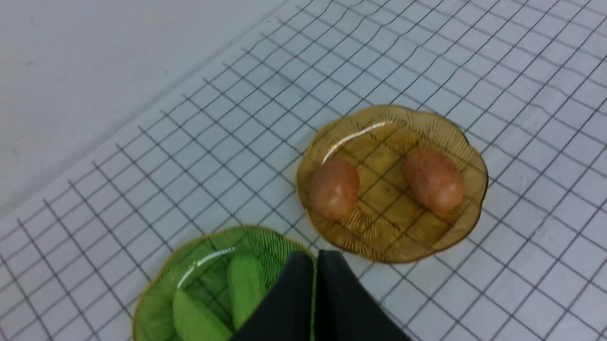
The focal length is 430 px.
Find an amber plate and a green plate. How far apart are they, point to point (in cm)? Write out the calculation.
Amber plate: at (390, 231), depth ≈ 57.7 cm
Green plate: at (195, 268), depth ≈ 56.1 cm
Difference in the image plane ≈ 26.3 cm
Depth difference = 57.7 - 56.1 = 1.6 cm
Distance = √(difference in the image plane² + depth difference²) = √(26.3² + 1.6²) = 26.3 cm
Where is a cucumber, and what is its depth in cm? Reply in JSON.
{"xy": [199, 326], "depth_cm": 50.3}
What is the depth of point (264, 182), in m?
0.65
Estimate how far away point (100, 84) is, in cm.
67.4
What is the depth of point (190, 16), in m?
0.71
